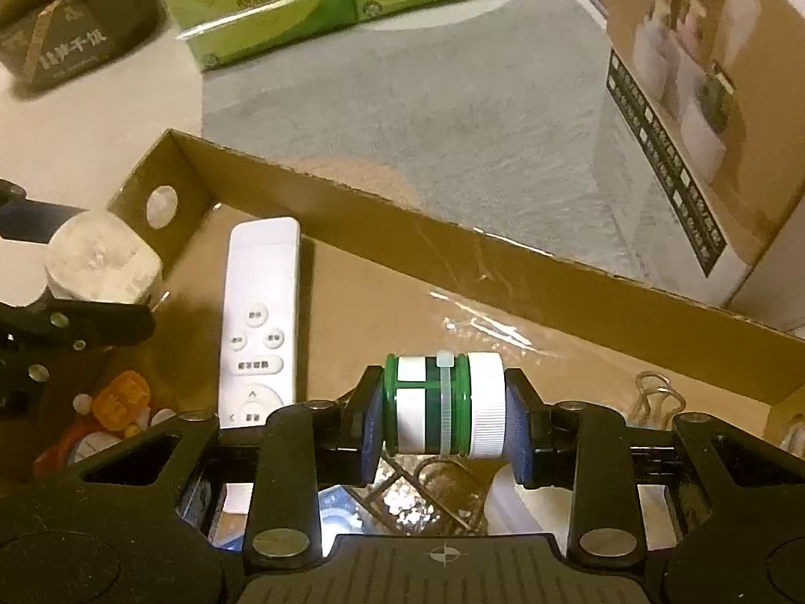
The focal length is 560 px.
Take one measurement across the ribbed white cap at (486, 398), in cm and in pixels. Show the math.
Real size ≈ 2.6 cm
Edge pixels: (485, 352), (488, 458)
Size in pixels = √((488 - 485)² + (458 - 352)²) = 106 px
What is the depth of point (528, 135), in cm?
32.5
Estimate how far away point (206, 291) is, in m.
0.284
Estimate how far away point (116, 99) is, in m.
0.393
